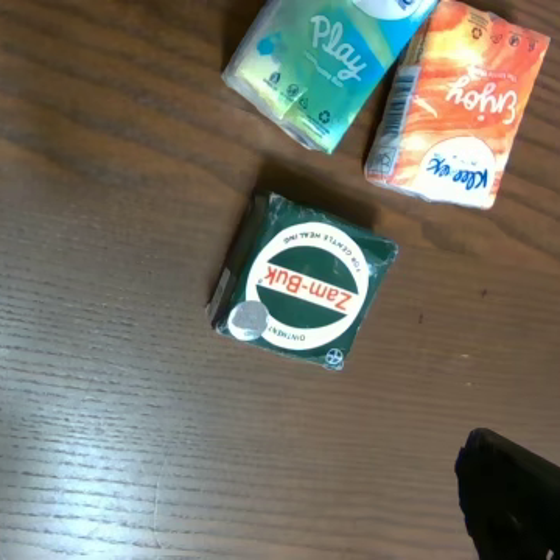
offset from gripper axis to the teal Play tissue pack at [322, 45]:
Right by 1.6 inches, up by 2.7 inches.
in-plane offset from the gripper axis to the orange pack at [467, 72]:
Right by 4.1 inches, up by 2.3 inches.
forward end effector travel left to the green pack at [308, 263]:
4.6 inches.
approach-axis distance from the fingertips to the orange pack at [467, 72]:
5.8 inches.
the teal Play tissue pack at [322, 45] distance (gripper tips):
6.0 inches.
